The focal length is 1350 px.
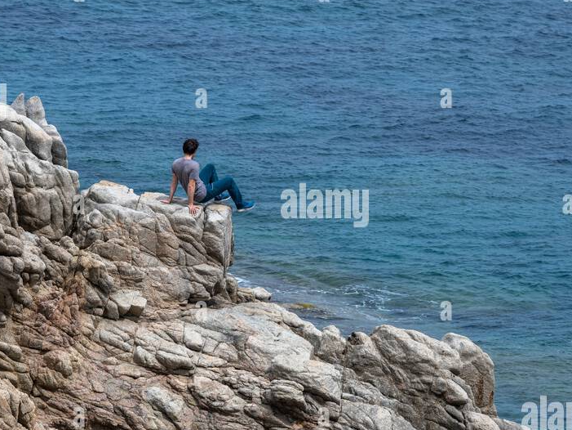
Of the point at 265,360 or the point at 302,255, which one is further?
the point at 302,255

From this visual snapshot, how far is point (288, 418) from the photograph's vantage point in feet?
114

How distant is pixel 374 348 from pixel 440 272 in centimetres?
3342

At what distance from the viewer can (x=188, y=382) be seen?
34845 mm

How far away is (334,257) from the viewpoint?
70.4 meters

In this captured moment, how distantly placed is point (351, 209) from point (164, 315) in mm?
43492

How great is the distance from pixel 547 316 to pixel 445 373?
1150 inches

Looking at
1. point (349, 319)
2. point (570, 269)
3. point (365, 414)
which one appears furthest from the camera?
point (570, 269)

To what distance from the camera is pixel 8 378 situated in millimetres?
33914

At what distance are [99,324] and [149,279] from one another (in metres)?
1.97

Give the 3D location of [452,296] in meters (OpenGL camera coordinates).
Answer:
(8.23, -4.02, -66.53)

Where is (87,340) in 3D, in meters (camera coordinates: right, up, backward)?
(-5.18, -3.28, -35.41)

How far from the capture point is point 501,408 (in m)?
53.4

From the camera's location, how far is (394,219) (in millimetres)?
78863

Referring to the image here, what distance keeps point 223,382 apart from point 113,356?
2944mm

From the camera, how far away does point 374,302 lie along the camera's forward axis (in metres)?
64.1

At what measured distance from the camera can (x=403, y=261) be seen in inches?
2817

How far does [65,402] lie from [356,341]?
8.34 meters

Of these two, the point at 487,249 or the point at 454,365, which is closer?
the point at 454,365

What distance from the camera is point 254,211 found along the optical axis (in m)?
76.9

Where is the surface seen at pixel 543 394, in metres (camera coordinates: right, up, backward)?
(10.81, -7.51, -56.19)

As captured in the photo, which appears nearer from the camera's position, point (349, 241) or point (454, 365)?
point (454, 365)

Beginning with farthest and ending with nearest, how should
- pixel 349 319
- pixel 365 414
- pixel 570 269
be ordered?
pixel 570 269 → pixel 349 319 → pixel 365 414
